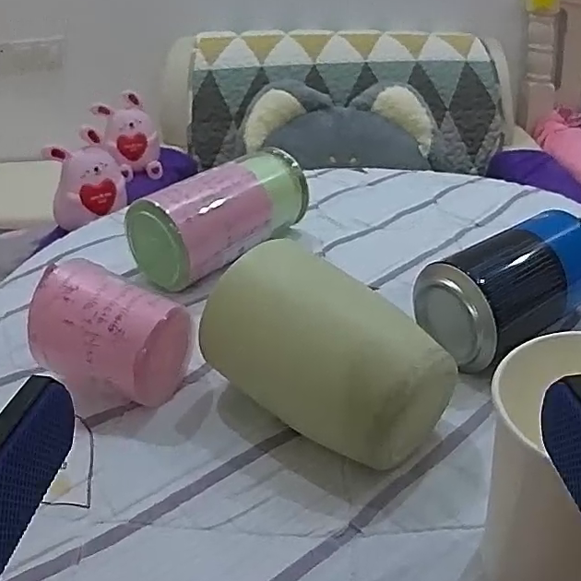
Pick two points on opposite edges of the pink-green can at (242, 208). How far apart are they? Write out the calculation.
Physical size ≈ 14.4 cm
Edge pixels: (134, 257), (307, 180)
Apparent size = √((307 - 134)² + (257 - 180)²) = 189 px
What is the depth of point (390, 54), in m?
1.176
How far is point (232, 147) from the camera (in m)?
1.120
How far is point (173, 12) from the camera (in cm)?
128.0
